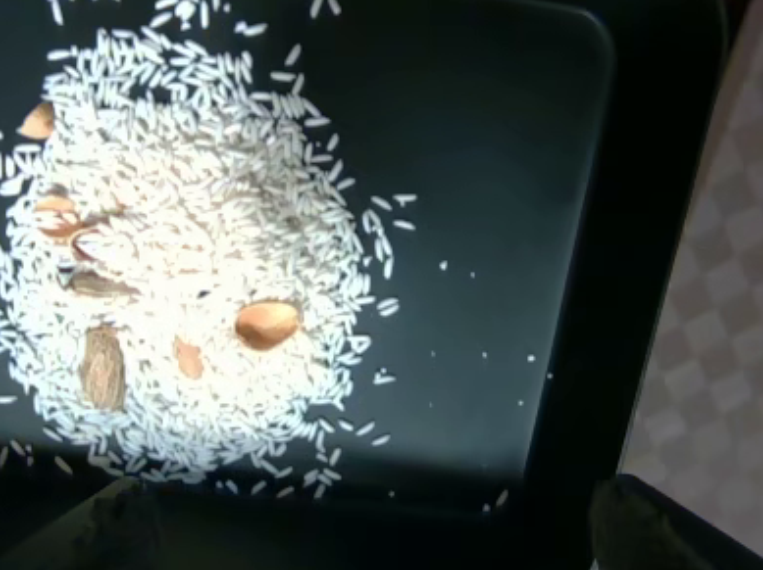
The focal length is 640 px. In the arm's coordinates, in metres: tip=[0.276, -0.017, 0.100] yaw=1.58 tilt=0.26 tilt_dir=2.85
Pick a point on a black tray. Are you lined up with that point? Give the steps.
Black tray: pixel (487, 65)
Where the gripper would land: (341, 324)
Gap right in the image: about 0.042 m
Gap up in the image: about 0.078 m
Image right, in the arm's axes = (cos(yaw), sin(yaw)) = (cos(1.58), sin(1.58)) = (-0.009, 1.000)
Image up, in the arm's axes = (-sin(yaw), cos(yaw)) = (-1.000, -0.009)
Move = gap right * image right + gap up * image up = 0.042 * (-0.009, 1.000) + 0.078 * (-1.000, -0.009) = (-0.078, 0.041) m
Goal = tip + move = (0.276, -0.017) + (-0.078, 0.041) = (0.198, 0.024) m
Length of the move = sqrt((-0.078)^2 + 0.041^2) = 0.088 m
Lined up (within 0.02 m)? 0.088 >= 0.02, so no
